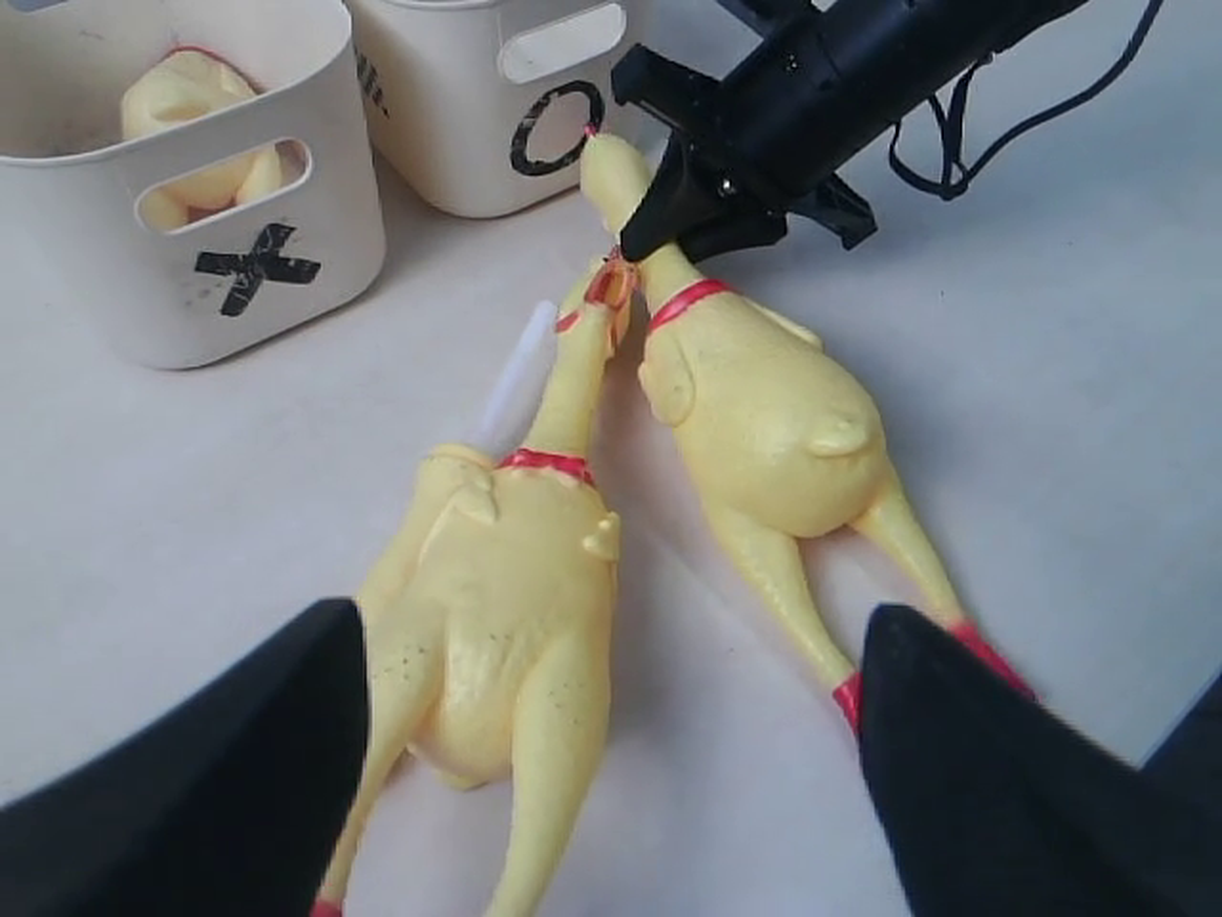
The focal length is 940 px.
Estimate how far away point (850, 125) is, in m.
0.417
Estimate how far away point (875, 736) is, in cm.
11.3
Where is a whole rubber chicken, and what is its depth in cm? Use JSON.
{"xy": [778, 430], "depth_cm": 39.1}
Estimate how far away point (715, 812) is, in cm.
36.5
